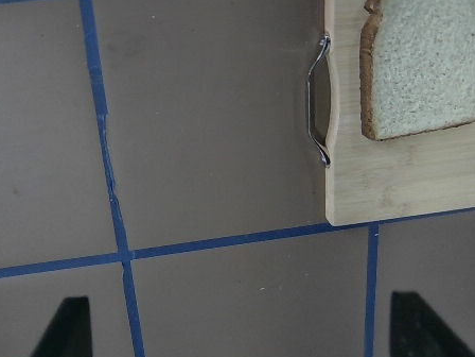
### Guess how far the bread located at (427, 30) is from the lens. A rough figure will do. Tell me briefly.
Looks like 38 centimetres.

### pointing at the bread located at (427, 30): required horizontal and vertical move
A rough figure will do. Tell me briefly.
The offset is 16 centimetres to the right and 11 centimetres up.

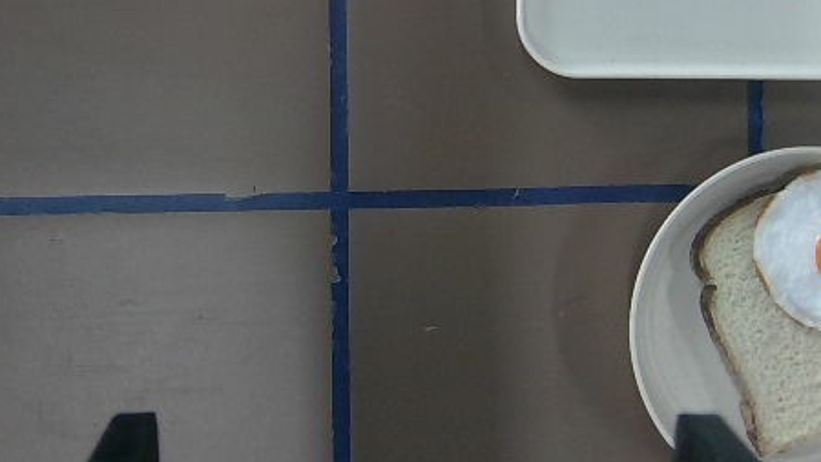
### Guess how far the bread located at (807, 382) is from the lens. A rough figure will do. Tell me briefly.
Looks like 47 centimetres.

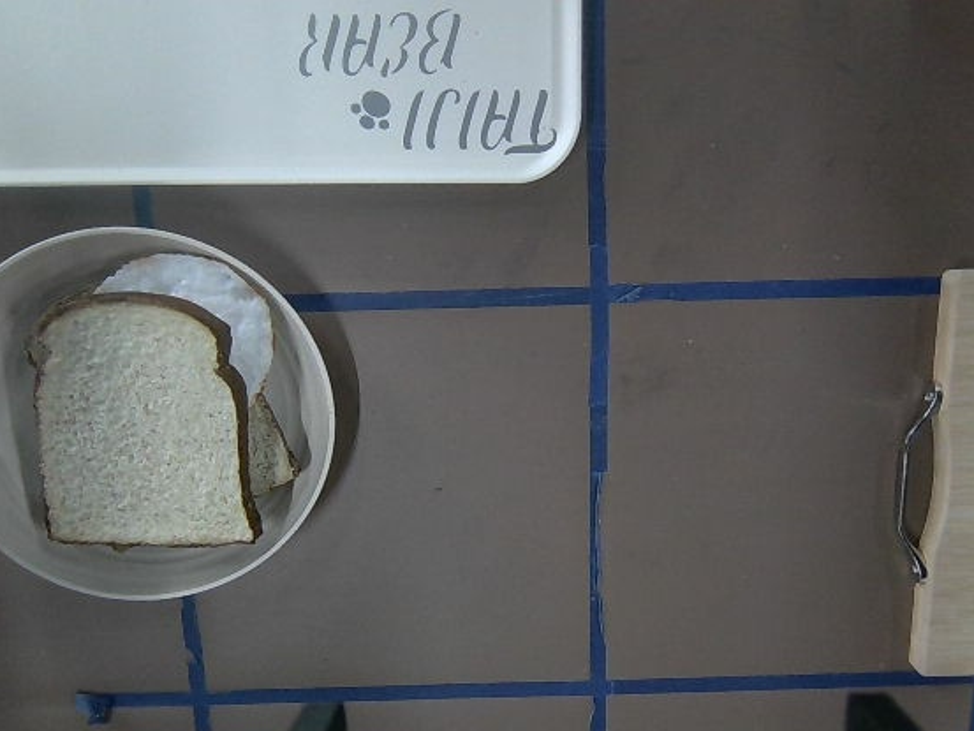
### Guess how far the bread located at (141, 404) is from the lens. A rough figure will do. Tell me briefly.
Looks like 42 centimetres.

